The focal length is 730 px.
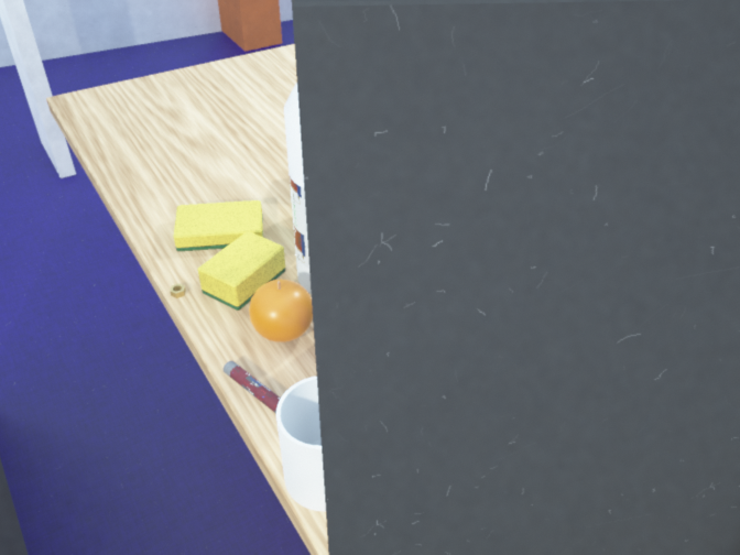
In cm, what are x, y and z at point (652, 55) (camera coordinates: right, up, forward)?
(9.0, 7.1, 22.9)

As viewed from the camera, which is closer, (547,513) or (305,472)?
(547,513)

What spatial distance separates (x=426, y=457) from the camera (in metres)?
0.357

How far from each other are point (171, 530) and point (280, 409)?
852 mm

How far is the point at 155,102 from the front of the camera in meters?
1.272

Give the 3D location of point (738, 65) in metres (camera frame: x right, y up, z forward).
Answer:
(0.121, 0.070, 0.235)

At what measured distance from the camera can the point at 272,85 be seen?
132.8 cm

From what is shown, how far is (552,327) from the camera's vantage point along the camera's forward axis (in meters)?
0.307

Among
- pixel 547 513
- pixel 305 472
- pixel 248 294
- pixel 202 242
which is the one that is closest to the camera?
pixel 547 513

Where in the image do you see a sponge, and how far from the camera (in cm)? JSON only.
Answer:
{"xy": [216, 224], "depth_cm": 96.8}

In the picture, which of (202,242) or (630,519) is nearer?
(630,519)

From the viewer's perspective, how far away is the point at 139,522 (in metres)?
1.381

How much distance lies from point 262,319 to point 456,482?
460 millimetres

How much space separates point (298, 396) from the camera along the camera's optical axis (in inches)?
26.65

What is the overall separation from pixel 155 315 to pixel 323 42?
167.1cm

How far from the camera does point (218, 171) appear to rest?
1.111 m

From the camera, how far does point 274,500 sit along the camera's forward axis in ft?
4.635

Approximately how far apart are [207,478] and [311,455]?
35.63 inches

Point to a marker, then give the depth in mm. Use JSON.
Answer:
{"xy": [252, 385], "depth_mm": 772}
